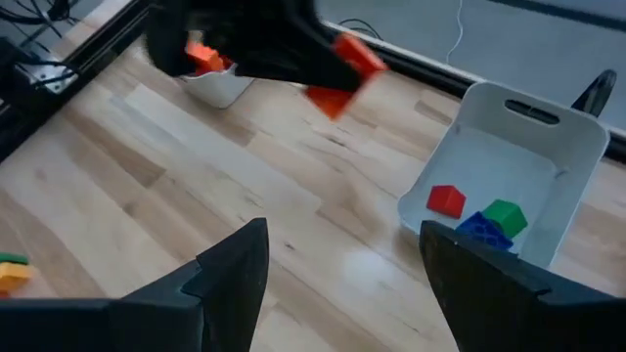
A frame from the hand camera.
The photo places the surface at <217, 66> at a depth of 0.476 m.
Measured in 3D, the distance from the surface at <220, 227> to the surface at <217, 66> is 0.240 m.
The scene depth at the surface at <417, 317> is 0.338 m.
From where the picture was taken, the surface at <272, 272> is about 0.387 m away.
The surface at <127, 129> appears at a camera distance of 0.535 m.
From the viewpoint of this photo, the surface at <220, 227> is 0.426 m away.
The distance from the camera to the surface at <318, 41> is 0.196 m.
